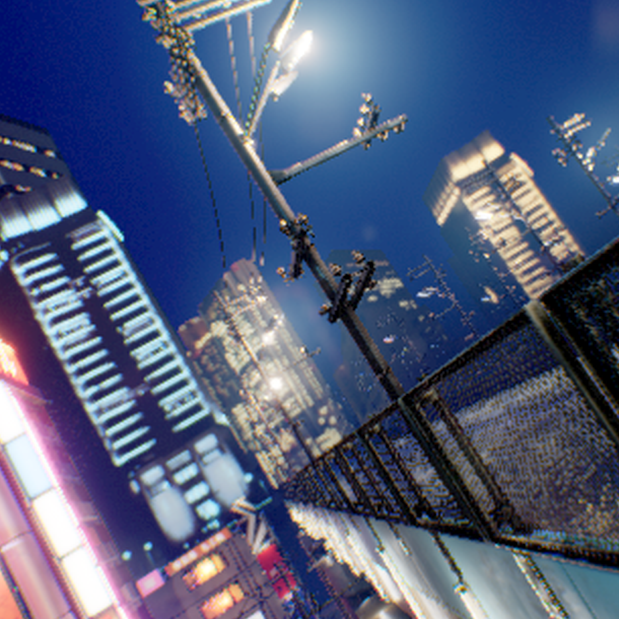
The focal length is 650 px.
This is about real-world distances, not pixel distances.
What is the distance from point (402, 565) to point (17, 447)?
3257cm

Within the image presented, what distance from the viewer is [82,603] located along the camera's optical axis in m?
37.2

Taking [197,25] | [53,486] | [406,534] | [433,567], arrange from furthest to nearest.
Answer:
[53,486]
[197,25]
[406,534]
[433,567]

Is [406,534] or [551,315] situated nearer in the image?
[551,315]

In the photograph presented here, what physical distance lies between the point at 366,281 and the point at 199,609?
189 ft

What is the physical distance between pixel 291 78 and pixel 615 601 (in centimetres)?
875

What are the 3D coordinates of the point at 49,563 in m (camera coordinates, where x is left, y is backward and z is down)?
(12.86, -35.89, 12.86)

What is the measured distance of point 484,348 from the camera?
2.92 m

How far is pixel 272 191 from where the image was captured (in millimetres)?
8724

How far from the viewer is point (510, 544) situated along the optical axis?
4024 millimetres

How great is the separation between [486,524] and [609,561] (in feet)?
5.14

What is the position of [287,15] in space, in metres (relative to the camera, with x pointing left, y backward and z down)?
(0.23, -8.60, -3.94)

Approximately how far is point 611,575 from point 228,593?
60914 mm

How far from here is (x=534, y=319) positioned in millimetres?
2313

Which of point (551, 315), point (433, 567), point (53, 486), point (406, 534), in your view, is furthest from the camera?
point (53, 486)

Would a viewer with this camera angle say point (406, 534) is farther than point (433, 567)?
Yes

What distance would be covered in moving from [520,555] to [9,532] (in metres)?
36.2

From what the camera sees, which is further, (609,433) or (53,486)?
(53,486)

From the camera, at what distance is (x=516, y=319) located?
2.53 meters

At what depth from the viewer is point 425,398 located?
4576mm

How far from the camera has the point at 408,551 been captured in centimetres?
902

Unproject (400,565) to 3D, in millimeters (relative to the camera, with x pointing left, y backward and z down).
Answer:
(-1599, -10759, 4178)

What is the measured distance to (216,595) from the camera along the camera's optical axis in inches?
2320
